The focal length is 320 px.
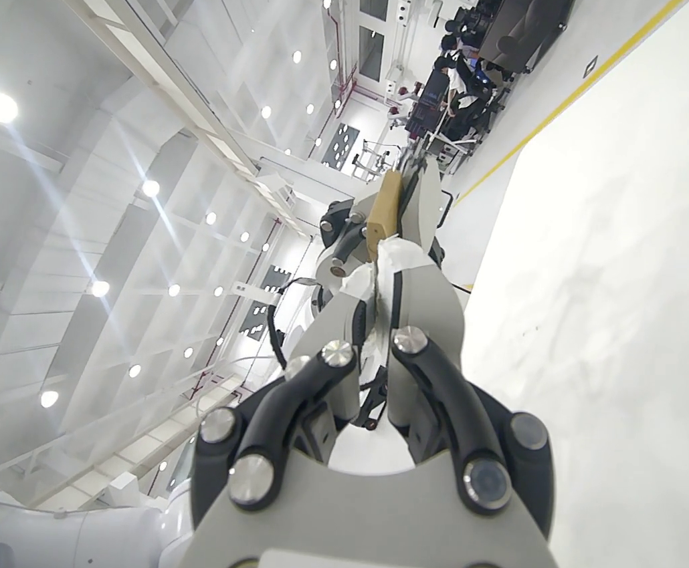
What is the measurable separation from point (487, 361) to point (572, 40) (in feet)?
10.67

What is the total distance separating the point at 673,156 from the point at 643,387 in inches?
7.50

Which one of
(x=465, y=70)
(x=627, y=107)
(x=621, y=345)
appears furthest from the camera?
(x=465, y=70)

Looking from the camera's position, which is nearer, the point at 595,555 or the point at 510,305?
the point at 595,555

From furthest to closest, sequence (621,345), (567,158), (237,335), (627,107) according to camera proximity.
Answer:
(237,335) > (567,158) > (627,107) > (621,345)

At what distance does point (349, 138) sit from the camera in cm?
663.0

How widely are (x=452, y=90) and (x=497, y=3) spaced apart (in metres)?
1.23

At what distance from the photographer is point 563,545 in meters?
0.21

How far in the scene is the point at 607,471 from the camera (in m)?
0.20

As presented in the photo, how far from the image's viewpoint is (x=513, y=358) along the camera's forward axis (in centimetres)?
36.1

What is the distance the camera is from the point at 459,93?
3.90 m

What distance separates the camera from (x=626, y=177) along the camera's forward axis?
0.28 meters

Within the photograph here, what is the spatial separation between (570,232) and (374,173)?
20.932 ft

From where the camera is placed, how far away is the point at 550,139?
0.47 m

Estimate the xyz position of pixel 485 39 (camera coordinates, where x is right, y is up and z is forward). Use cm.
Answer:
(142.6, 248.7, 294.0)

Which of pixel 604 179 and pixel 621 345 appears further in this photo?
pixel 604 179

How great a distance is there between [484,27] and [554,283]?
3955mm

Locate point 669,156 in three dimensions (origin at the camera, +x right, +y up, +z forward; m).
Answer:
(0.271, 0.105, 0.237)

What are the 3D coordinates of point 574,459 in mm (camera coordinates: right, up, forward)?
(167, -128, 230)

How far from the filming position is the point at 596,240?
0.975 feet

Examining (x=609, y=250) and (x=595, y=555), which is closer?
(x=595, y=555)

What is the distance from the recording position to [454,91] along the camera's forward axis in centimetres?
391.2

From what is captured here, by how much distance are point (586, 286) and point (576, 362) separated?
0.07 metres
